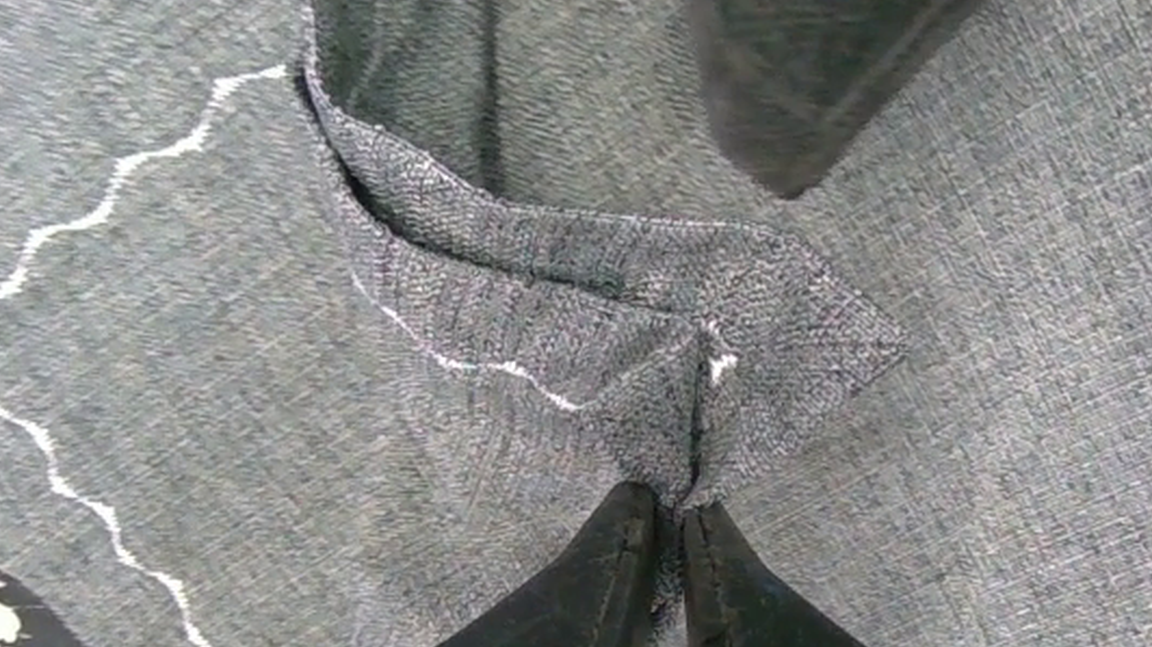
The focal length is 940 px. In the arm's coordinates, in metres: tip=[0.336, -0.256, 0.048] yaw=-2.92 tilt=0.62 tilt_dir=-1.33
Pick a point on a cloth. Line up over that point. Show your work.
Cloth: at (310, 273)
Spot straight below the gripper: (665, 503)
Error right in the image ~ -0.066 m
Error up in the image ~ 0.032 m
Image right, in the arm's axes = (cos(yaw), sin(yaw)) = (cos(-2.92), sin(-2.92)) = (-0.976, -0.220)
Image up, in the arm's axes = (-sin(yaw), cos(yaw)) = (0.220, -0.976)
Move = error right * image right + error up * image up = -0.066 * (-0.976, -0.220) + 0.032 * (0.220, -0.976) = (0.071, -0.017) m
Target = tip + move = (0.336, -0.256) + (0.071, -0.017) = (0.407, -0.273) m
Length of the move = sqrt(0.071**2 + (-0.017)**2) = 0.073 m
Lined up before moving (within 0.02 m)? 0.073 >= 0.02, so no
